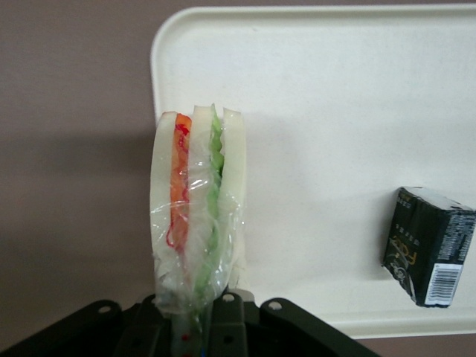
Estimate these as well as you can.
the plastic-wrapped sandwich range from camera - 12.9 cm.
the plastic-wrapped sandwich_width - 4.0 cm.
